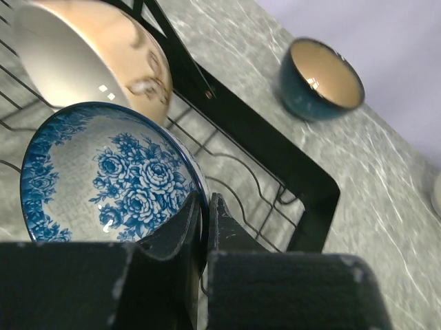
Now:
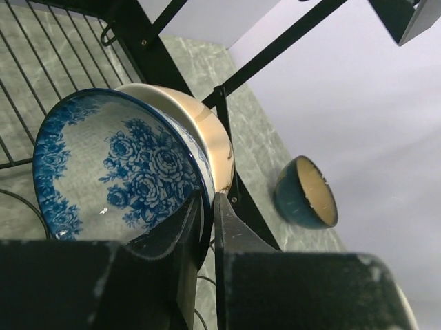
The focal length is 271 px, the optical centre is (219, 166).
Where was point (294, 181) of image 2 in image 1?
[290, 68]
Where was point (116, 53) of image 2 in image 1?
out of view
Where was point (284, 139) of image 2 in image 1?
[296, 33]
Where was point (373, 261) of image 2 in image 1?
on the gripper
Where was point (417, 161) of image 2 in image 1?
out of view
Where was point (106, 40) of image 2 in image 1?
out of view
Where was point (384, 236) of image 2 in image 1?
out of view
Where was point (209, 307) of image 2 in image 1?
hidden
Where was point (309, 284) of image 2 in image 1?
on the gripper
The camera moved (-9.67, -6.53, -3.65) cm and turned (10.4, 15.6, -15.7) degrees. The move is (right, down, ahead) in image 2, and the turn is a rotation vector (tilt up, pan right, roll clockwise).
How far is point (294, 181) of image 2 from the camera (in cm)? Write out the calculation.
Same point in image 1: (290, 68)
Lens distortion: small
Without the rotation = (290, 68) rotated by (-10.4, -15.6, 15.7) degrees = (229, 134)
Parallax in x = 229 − 294 = -65 px
Pixels from centre = 229 − 219 = 10 px
Depth = (focal length × move right − pixels from centre × move ahead) ÷ parallax = (271 × (-9.67) − 10 × (-3.65)) ÷ (-65) = (-2620.57 − (-36.5)) ÷ (-65) = -2584.07 ÷ (-65) = 39.8 cm
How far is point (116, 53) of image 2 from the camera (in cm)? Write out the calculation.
Same point in image 1: out of view, so can't triangulate
Estimated depth ≈ 32.7 cm
